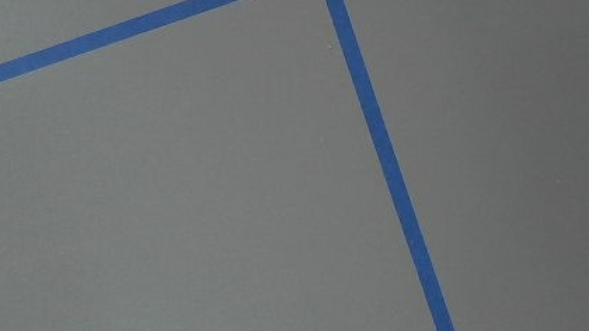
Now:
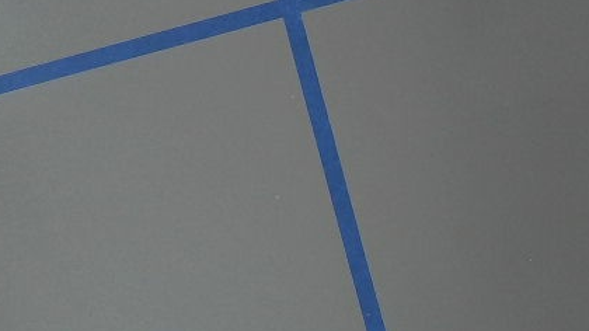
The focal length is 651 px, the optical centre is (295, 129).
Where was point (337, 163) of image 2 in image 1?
[374, 105]
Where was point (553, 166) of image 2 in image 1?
[574, 95]
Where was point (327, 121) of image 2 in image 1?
[363, 67]
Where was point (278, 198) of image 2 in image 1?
[322, 141]
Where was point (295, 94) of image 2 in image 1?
[331, 44]
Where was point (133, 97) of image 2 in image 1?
[182, 57]
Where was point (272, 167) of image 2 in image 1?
[315, 113]
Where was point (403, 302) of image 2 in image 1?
[443, 230]
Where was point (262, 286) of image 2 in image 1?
[313, 224]
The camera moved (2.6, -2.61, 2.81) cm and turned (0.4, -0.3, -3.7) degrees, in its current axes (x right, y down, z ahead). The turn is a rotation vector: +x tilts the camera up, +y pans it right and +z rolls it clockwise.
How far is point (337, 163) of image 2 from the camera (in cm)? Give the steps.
Same point in image 1: (374, 105)
Lens distortion: small
Without the rotation = (374, 105) rotated by (-0.4, 0.3, 3.7) degrees = (379, 115)
Disparity in y = 115 − 163 = -48 px
Pixels from centre = 115 − 129 = -14 px
Depth = (focal length × move down − pixels from centre × move ahead) ÷ disparity = (651 × (-2.61) − (-14) × 2.81) ÷ (-48) = (-1699.11 − (-39.34)) ÷ (-48) = -1659.77 ÷ (-48) = 34.6 cm
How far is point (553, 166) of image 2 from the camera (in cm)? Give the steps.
Same point in image 1: (574, 95)
Lens distortion: small
Without the rotation = (574, 95) rotated by (-0.4, 0.3, 3.7) degrees = (579, 118)
Disparity in y = 118 − 166 = -48 px
Pixels from centre = 118 − 129 = -11 px
Depth = (focal length × move down − pixels from centre × move ahead) ÷ disparity = (651 × (-2.61) − (-11) × 2.81) ÷ (-48) = (-1699.11 − (-30.91)) ÷ (-48) = -1668.2 ÷ (-48) = 34.8 cm
